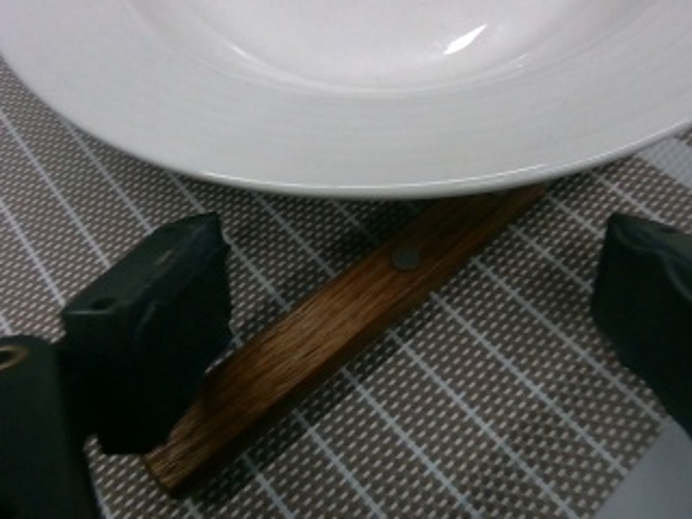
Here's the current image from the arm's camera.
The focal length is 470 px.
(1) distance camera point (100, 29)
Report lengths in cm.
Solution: 11.3 cm
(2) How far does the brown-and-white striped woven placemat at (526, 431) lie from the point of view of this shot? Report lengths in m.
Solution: 0.090 m
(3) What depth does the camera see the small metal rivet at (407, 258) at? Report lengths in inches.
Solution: 4.0 in
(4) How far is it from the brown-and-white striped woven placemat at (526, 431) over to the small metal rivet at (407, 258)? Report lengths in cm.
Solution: 4.2 cm
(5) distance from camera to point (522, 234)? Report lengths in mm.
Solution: 109 mm
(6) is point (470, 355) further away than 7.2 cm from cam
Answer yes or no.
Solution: yes
